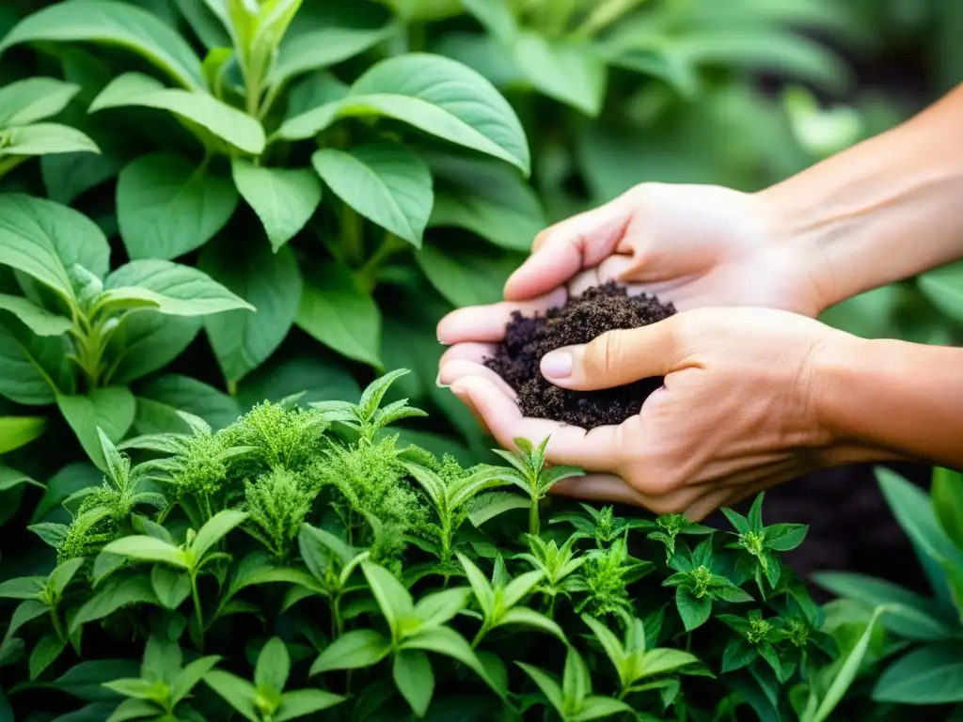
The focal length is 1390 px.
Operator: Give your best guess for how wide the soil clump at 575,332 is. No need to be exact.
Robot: 3 inches
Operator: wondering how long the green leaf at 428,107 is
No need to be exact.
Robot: 4 inches
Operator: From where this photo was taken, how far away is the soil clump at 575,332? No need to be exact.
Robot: 26 inches
